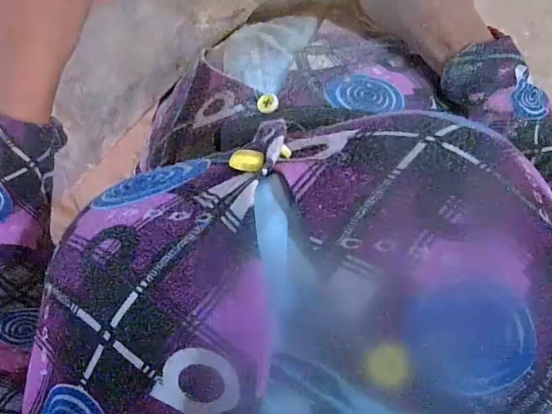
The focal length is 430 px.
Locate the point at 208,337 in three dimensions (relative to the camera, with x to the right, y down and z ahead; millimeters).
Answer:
(-22, 43, 137)

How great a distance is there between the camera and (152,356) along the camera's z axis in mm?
137

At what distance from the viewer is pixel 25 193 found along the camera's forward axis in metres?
0.233

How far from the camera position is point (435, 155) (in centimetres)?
15.3

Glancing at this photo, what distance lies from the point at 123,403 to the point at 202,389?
0.030m

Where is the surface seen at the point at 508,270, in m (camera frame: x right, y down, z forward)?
(0.080, 0.023, 0.132)

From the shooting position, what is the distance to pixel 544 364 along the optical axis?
11.9cm

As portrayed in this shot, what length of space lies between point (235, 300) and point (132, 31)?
30.1cm

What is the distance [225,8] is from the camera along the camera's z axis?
32.7 cm

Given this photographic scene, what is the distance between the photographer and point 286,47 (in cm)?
27.2

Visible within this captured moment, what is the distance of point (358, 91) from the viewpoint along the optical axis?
25.5 cm

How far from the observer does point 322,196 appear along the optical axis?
0.486ft

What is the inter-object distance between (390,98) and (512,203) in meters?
0.135

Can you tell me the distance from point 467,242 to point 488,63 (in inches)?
6.64

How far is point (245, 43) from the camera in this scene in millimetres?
280

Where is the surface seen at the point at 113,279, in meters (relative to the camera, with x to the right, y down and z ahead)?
(-0.060, 0.028, 0.151)

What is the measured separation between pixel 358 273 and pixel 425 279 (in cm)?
2.2
